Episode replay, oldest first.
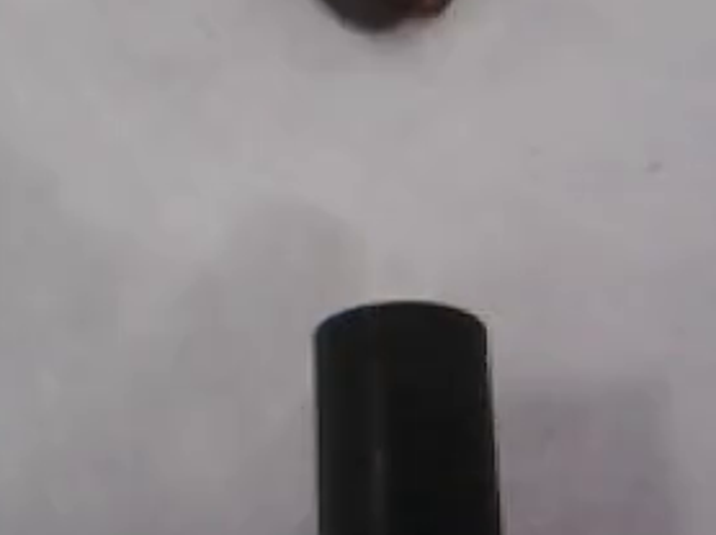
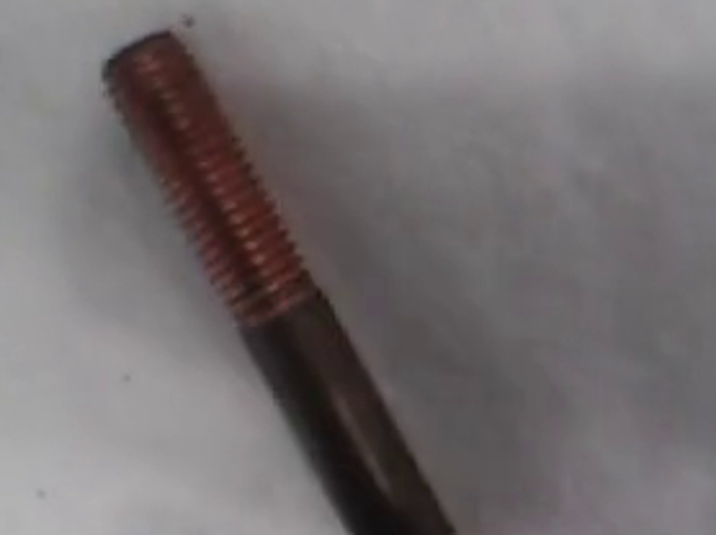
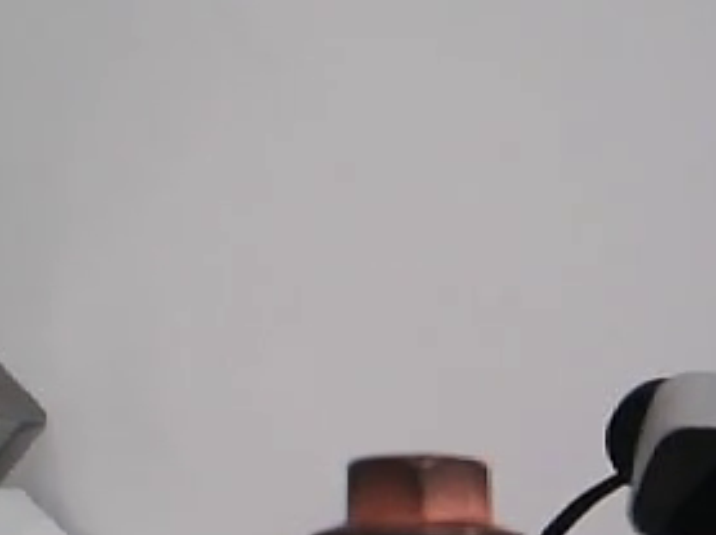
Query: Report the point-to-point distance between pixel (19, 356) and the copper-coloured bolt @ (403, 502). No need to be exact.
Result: Looks like 92 centimetres.
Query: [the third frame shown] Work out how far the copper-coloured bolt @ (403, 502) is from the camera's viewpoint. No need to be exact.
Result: Roughly 11 centimetres.
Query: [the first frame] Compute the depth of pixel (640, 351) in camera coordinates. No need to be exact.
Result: Looks like 17 centimetres.
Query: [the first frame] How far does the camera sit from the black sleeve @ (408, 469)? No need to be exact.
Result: Looks like 12 centimetres.
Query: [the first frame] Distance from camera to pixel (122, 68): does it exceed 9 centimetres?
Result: yes
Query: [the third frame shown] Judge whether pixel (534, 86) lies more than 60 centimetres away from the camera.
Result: yes
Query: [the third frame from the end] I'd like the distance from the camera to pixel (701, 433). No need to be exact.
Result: 17 centimetres, roughly.
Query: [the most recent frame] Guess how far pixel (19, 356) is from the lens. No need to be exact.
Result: Around 99 centimetres.
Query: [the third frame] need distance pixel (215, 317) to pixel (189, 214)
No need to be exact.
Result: roughly 8 centimetres
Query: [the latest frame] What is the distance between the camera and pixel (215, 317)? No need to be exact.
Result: Approximately 92 centimetres.
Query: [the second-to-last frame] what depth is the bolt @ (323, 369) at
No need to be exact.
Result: The bolt @ (323, 369) sits about 13 centimetres away.
